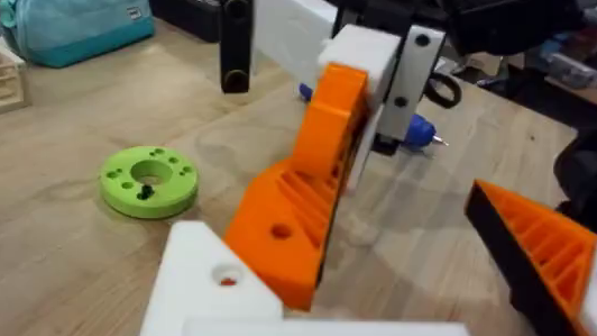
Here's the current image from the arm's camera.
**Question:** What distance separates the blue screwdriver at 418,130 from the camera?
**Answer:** about 22.2 in

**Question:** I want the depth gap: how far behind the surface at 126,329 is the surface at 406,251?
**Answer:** about 5.6 in

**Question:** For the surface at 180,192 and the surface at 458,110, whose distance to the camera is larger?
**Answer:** the surface at 458,110

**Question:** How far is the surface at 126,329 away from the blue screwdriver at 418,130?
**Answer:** about 17.1 in

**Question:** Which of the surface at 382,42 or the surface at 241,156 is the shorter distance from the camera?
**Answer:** the surface at 382,42

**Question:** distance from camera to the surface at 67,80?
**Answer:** about 19.8 in

